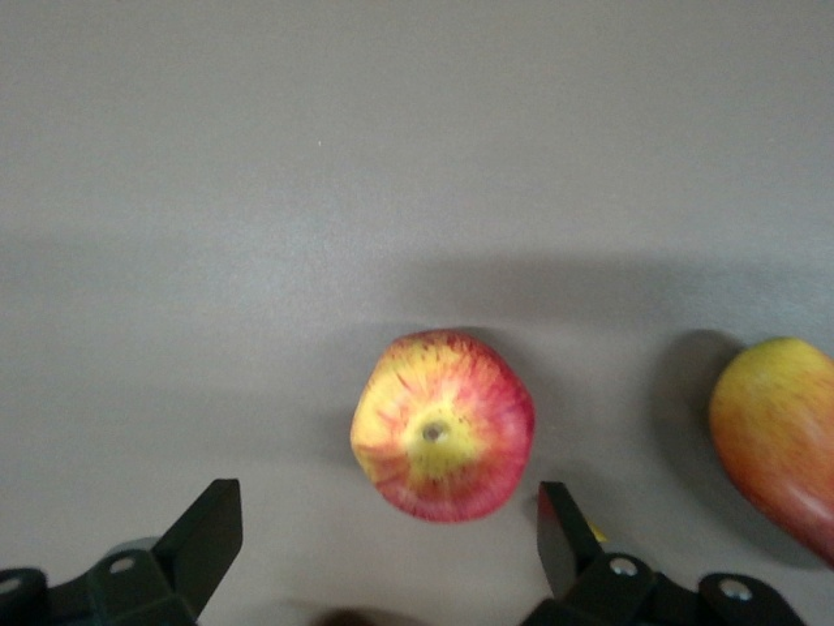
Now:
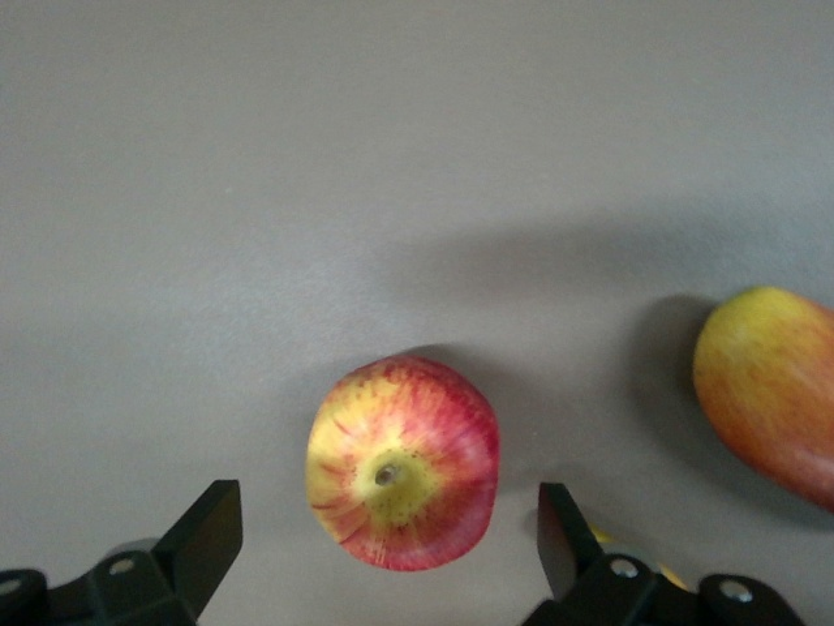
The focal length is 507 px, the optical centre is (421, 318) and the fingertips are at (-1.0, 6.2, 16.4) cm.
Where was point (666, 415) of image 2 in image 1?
[675, 435]
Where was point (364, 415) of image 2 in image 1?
[425, 375]
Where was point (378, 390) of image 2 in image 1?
[441, 356]
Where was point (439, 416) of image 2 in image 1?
[492, 390]
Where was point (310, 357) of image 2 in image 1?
[360, 315]
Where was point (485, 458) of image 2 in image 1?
[523, 435]
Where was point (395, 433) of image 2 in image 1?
[450, 397]
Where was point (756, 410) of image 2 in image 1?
[765, 444]
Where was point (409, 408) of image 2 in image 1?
[467, 378]
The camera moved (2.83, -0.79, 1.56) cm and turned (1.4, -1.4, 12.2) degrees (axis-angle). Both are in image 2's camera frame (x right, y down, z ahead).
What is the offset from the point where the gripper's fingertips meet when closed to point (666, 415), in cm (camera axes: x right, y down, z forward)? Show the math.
In image 1: (675, 435)
Lens distortion: small
Without the rotation = (675, 435) rotated by (-1.4, 1.4, -12.2) degrees = (713, 391)
Parallax in x = 713 − 666 = 47 px
Pixels from centre = 713 − 421 = 292 px
Depth = (focal length × move right − pixels from centre × move ahead) / parallax = (507 × 2.83 − 292 × 1.56) / 47 = (1434.81 − 455.52) / 47 = 979.29 / 47 = 20.8 cm
Right of the camera = (x − centre x) × depth / focal length = (666 − 421) × 20.8 / 507 = 10.1 cm
Down from the camera = (y − centre y) × depth / focal length = (415 − 318) × 20.8 / 507 = 4.0 cm
From the fingertips = (right, down, depth) − fingertips = (10.1, 4.0, 20.8) − (-1.0, 6.2, 16.4) = (11.1, -2.2, 4.4) cm
Is that point where the fingertips would close? no
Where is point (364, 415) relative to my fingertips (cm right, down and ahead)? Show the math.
In image 1: (425, 375)
Lens distortion: small
Without the rotation = (425, 375) rotated by (-1.4, 1.4, -12.2) degrees = (451, 384)
Parallax in x = 451 − 364 = 87 px
Pixels from centre = 451 − 421 = 30 px
Depth = (focal length × move right − pixels from centre × move ahead) / parallax = (507 × 2.83 − 30 × 1.56) / 87 = (1434.81 − 46.8) / 87 = 1388.01 / 87 = 16.0 cm
Right of the camera = (x − centre x) × depth / focal length = (364 − 421) × 16.0 / 507 = -1.8 cm
Down from the camera = (y − centre y) × depth / focal length = (415 − 318) × 16.0 / 507 = 3.1 cm
From the fingertips = (right, down, depth) − fingertips = (-1.8, 3.1, 16.0) − (-1.0, 6.2, 16.4) = (-0.8, -3.1, -0.4) cm
Is that point where the fingertips would close? no
